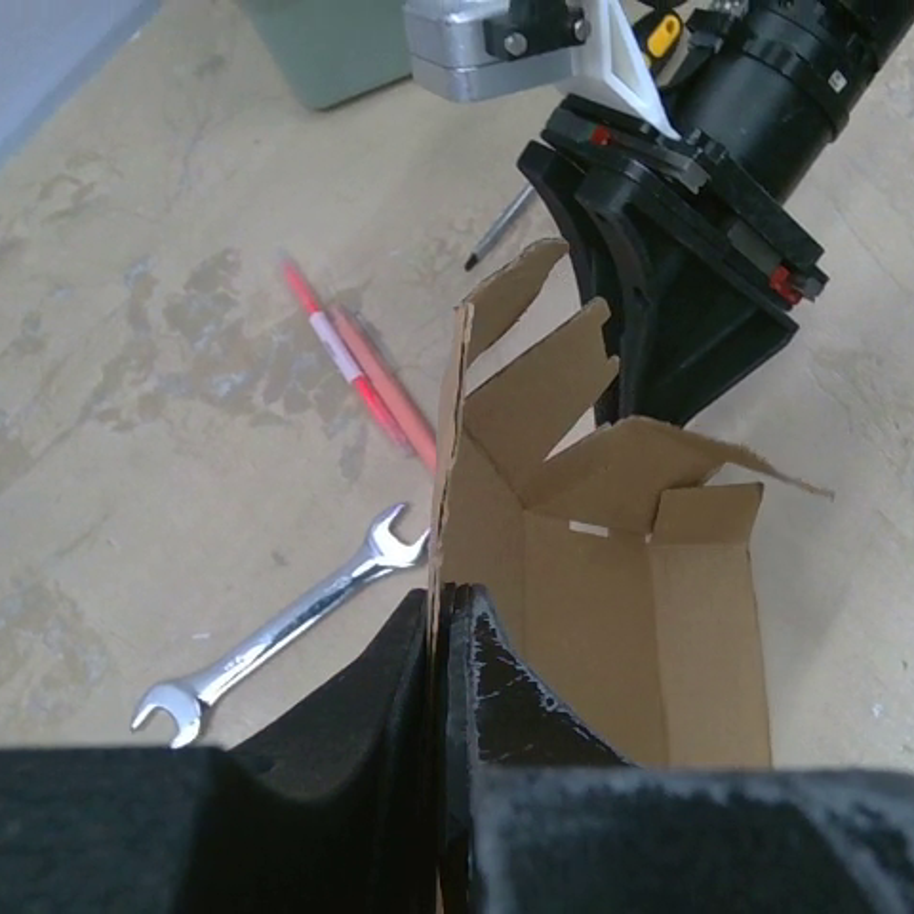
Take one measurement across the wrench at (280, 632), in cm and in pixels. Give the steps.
Physical span ≈ 13.7 cm
Edges: (170, 715), (400, 543)
Span in pixels = sqrt((400 - 170)^2 + (715 - 543)^2) = 287 px
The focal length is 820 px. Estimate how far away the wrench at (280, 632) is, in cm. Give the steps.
Depth = focal length * physical span / span in pixels = 820 * 13.7 / 287 = 39.1 cm
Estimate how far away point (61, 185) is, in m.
0.52
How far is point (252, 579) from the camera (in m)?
0.41
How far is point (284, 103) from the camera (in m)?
0.52
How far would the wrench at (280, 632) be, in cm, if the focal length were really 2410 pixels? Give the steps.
Depth = focal length * physical span / span in pixels = 2410 * 13.7 / 287 = 115.0 cm
